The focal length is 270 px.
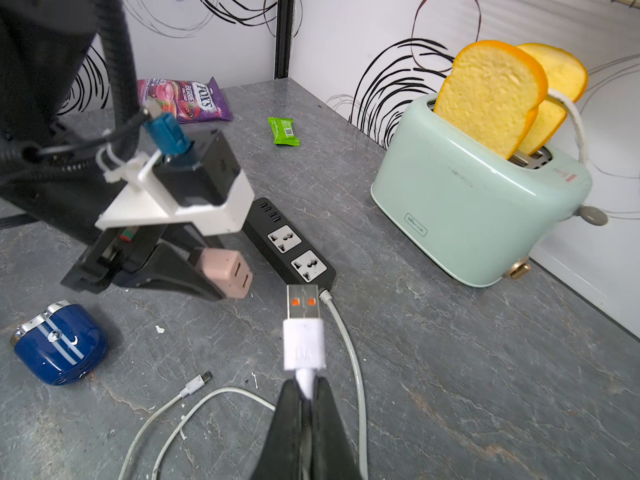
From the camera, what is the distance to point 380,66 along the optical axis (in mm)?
574

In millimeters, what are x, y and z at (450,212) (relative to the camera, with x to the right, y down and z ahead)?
(166, -33, 354)

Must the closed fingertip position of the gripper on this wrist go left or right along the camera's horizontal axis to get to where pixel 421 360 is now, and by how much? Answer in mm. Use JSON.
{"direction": "right", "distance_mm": 122}

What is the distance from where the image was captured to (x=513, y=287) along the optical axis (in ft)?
1.385

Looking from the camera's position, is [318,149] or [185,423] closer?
[185,423]

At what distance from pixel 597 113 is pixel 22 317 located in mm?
729

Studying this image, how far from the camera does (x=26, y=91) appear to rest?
11.4 centimetres

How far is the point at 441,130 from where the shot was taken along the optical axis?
0.334 m

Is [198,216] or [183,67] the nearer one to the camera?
[198,216]

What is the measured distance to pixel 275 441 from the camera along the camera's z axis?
0.066 m

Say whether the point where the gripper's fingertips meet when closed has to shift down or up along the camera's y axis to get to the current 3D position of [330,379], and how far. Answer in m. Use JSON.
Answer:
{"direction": "down", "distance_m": 0.089}

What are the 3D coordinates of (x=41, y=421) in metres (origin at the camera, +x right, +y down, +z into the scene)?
(-0.243, 0.147, 0.220)

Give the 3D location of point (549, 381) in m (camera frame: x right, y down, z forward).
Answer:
(0.275, 0.158, 0.340)

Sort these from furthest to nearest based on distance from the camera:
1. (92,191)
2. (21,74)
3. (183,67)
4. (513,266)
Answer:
(183,67)
(513,266)
(92,191)
(21,74)

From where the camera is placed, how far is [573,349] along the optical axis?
0.375 m

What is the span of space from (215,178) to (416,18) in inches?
21.65

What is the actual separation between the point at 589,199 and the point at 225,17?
2.553 feet

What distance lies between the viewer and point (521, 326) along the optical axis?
0.382m

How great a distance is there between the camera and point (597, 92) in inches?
14.60

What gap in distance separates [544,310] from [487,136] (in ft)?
0.848

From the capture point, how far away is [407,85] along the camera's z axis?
1.805 ft

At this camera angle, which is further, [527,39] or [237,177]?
[527,39]

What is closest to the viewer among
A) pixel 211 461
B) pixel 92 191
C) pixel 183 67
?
pixel 92 191

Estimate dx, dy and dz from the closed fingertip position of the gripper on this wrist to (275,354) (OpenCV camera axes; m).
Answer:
(-0.045, 0.067, 0.198)

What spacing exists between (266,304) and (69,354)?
0.187 m

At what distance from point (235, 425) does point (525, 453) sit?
29.3cm

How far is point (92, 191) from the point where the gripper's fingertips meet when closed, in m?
0.167
